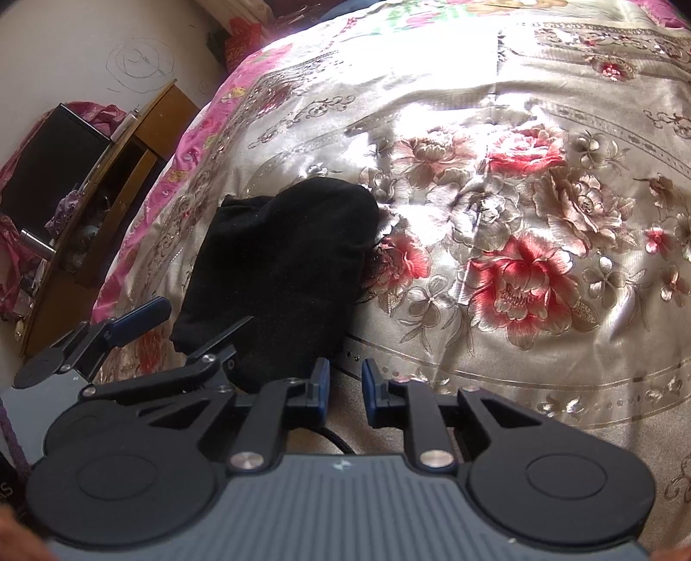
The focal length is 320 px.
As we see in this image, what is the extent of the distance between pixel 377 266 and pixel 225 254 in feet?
0.557

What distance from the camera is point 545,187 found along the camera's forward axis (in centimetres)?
27.2

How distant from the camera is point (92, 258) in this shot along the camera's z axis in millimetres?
948

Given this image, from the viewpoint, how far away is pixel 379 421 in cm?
9.1

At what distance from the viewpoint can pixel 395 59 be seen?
1.624ft

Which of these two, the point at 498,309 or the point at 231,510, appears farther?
the point at 498,309

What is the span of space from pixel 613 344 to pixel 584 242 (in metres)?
0.098

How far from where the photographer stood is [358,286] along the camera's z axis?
0.991ft

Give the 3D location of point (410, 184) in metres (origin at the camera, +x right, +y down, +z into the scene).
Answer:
(0.079, -0.123, 0.354)

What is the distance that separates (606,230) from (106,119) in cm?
192.9

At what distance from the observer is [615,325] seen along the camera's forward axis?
0.633ft

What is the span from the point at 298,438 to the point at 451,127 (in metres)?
0.402

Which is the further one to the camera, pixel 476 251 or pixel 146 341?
pixel 146 341

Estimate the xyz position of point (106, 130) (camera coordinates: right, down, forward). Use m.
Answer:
(-1.214, -0.826, 1.171)

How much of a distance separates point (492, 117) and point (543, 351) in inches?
11.70

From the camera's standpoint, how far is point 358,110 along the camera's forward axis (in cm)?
45.8

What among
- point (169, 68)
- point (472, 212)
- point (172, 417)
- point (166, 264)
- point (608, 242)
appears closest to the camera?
point (172, 417)

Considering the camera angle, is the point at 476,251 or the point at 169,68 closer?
the point at 476,251

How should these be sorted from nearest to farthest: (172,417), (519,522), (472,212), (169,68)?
(519,522) → (172,417) → (472,212) → (169,68)

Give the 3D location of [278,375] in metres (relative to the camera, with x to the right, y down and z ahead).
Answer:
(-0.053, 0.071, 0.260)

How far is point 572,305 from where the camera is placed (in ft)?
0.717

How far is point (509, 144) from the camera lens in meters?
0.310

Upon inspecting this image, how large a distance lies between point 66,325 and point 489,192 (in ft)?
4.404
